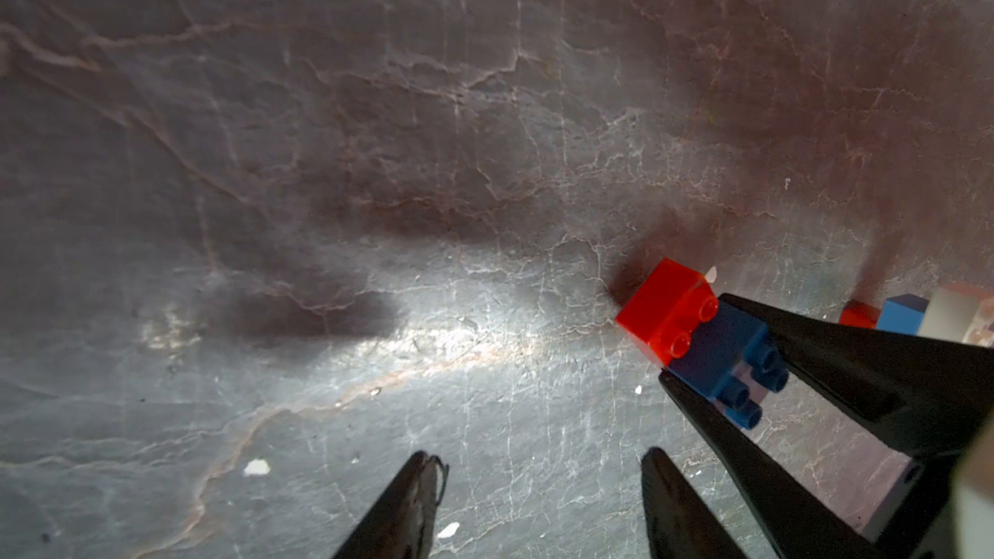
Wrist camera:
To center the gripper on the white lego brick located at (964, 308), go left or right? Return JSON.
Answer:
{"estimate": "right"}
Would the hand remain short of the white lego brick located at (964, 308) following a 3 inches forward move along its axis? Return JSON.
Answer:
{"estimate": true}
